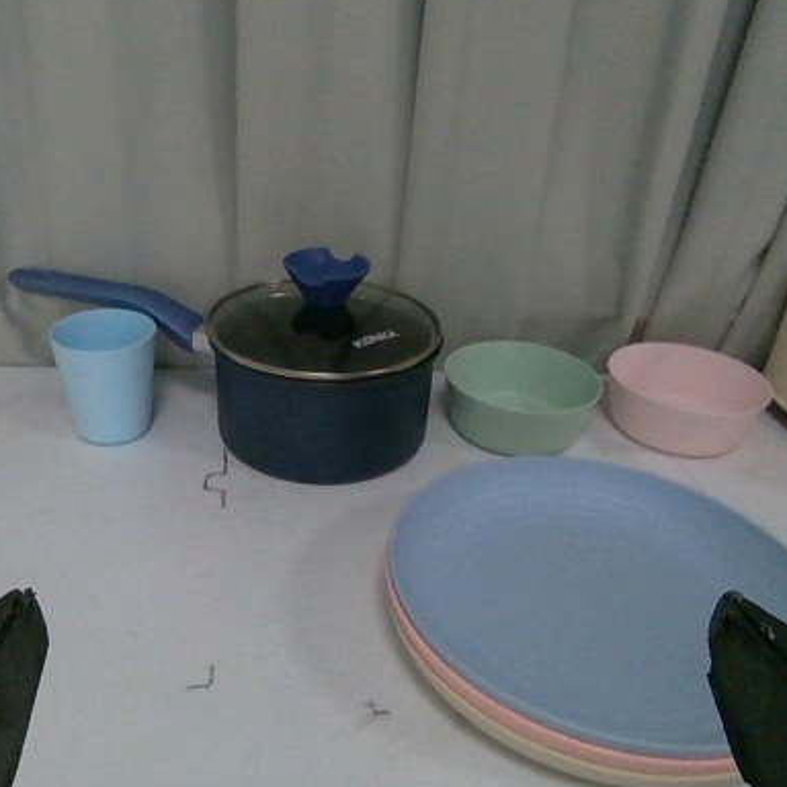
<question>How far away from the fingertips is the blue plate seen at 564,578? Give it in mm.</question>
<answer>408 mm</answer>
